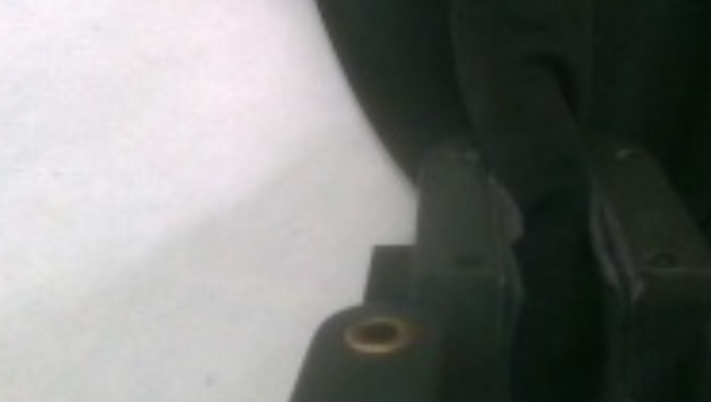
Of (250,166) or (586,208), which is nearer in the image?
(586,208)

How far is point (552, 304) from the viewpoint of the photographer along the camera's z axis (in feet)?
0.286

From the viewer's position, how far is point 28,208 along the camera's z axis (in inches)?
4.31

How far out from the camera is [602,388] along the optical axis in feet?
0.274

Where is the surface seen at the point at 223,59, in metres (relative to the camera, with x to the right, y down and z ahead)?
(-0.018, -0.020, 0.119)

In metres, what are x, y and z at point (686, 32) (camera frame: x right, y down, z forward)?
(0.049, -0.025, 0.117)

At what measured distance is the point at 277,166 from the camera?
0.116 metres

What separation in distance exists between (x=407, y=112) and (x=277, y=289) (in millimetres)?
29

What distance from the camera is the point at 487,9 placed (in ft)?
0.349

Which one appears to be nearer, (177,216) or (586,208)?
(586,208)

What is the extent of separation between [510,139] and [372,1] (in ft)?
0.085

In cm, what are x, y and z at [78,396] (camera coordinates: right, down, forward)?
(-3.2, 2.3, 10.4)

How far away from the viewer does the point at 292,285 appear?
111 mm

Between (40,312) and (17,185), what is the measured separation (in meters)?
0.017

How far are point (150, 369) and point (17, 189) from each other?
2.8cm

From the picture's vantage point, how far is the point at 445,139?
100 millimetres

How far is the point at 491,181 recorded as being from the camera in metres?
0.094

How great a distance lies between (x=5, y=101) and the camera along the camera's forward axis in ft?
0.371

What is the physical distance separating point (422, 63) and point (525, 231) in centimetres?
2.6
